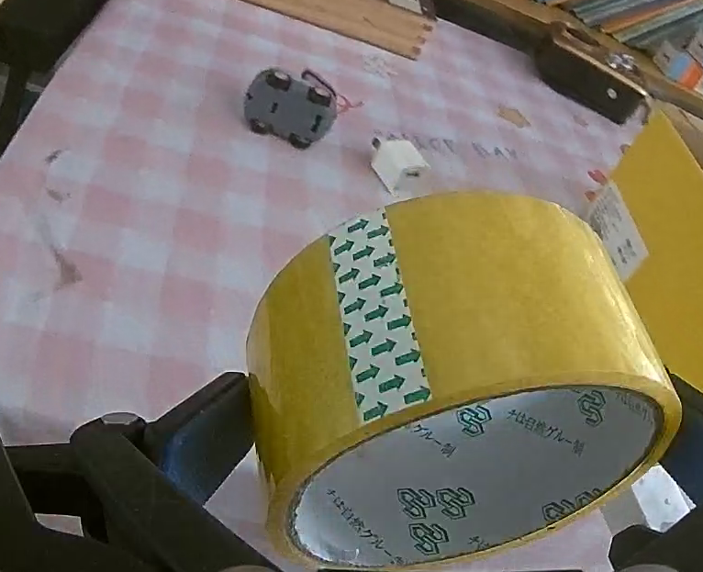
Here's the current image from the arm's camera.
The spot at pixel (209,214) appears at a camera distance of 38.1 cm.
Along the camera's viewing axis, the spot at pixel (635,515) is 34.2 cm out.
Measured from the camera, the spot at pixel (451,2) is 74.2 cm away.
The Euclidean distance from the spot at pixel (297,213) to the spot at pixel (695,324) measures 25.1 cm.
As the crow flies, the spot at pixel (635,515) to the spot at pixel (451,2) is 61.0 cm.
From the viewpoint of this photo, the spot at pixel (564,46) is 68.0 cm away.
Between the spot at pixel (538,505) and the spot at pixel (695,324), the greater distance from the camera belongs to the spot at pixel (695,324).
The estimated depth of the spot at pixel (297,213) from the camera is 41.0 cm.
